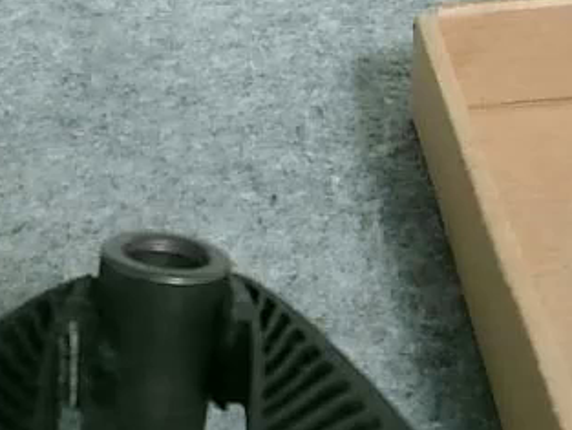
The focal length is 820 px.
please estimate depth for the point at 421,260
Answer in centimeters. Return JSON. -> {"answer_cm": 23.0}
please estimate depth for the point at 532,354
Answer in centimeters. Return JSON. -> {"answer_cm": 16.9}
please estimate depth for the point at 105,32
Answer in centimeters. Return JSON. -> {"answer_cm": 29.7}
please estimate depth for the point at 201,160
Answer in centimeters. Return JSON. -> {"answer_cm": 25.5}
